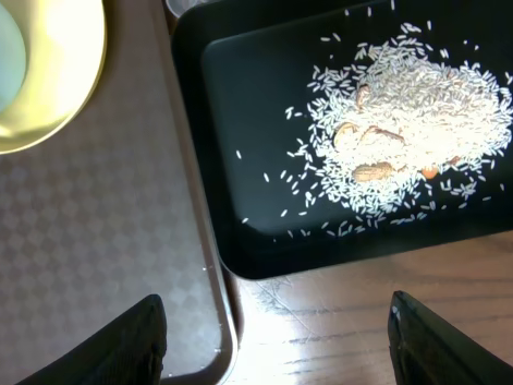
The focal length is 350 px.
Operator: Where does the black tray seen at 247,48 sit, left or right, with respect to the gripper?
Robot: left
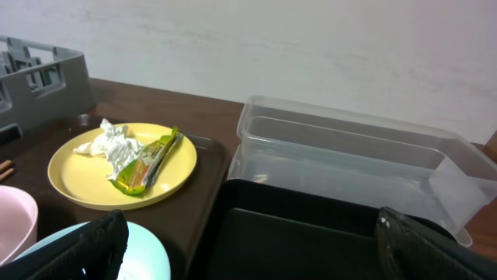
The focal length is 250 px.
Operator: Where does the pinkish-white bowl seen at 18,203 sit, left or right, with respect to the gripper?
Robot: left
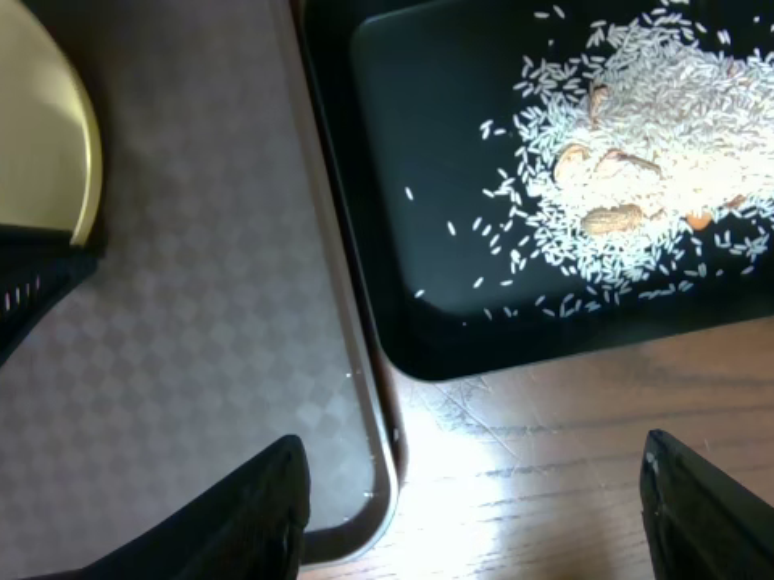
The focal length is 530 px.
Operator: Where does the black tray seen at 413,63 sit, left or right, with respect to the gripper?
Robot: left
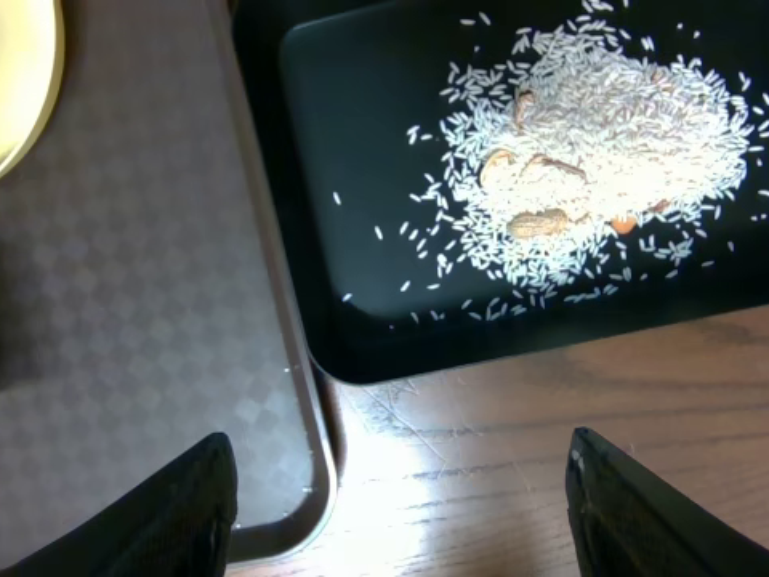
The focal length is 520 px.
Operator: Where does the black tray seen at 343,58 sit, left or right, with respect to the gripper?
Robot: left
